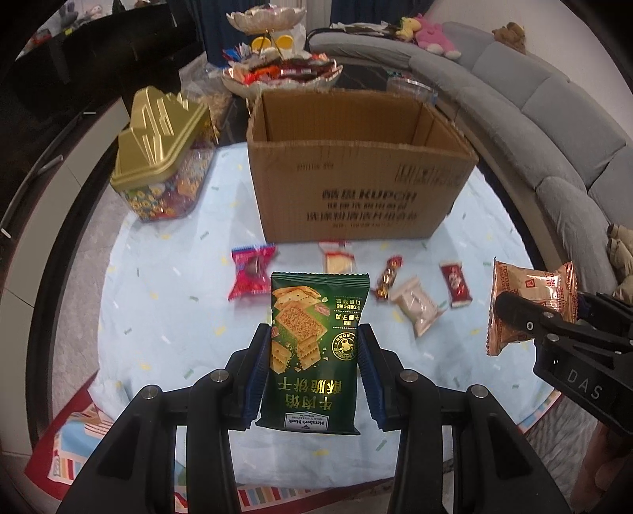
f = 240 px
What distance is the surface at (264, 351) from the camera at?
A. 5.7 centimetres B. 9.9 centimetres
B. 9.9 centimetres
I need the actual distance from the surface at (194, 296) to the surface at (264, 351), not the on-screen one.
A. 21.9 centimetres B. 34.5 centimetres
A. 21.9 centimetres
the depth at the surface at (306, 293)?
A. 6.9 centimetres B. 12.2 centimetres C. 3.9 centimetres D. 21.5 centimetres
B. 12.2 centimetres
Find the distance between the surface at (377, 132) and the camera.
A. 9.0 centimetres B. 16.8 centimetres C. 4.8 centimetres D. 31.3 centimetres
D. 31.3 centimetres
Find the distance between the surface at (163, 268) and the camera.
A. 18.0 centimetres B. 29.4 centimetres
B. 29.4 centimetres
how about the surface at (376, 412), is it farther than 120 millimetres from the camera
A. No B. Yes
A. No
